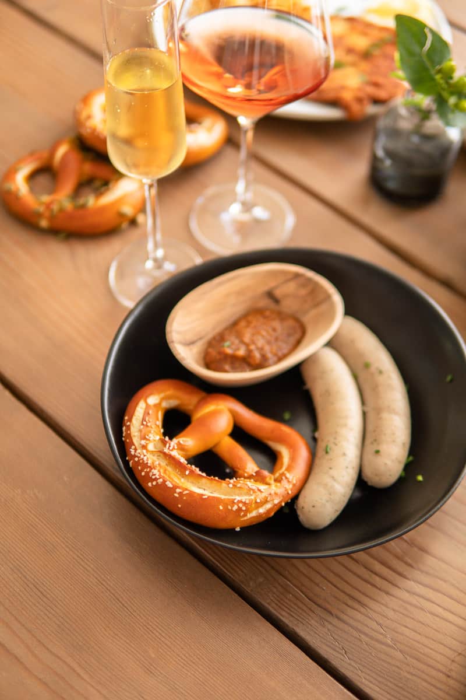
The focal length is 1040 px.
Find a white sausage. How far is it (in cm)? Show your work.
Pixel: (331, 438)
Edge pixels: (325, 526), (334, 350)
Apparent size = sqrt((334 - 325)**2 + (526 - 350)**2) = 176 px
True size ~ 10.3 cm
Depth = focal length * true size / apparent size = 1040 * 10.3 / 176 = 60.9 cm
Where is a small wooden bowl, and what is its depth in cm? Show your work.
Pixel: (249, 297)
Edge pixels: (167, 336), (339, 294)
Apparent size = sqrt((339 - 167)**2 + (336 - 294)**2) = 177 px
True size ~ 11.2 cm
Depth = focal length * true size / apparent size = 1040 * 11.2 / 177 = 65.8 cm
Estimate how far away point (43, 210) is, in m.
0.726
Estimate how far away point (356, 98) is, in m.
0.795
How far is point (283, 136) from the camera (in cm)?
81.6
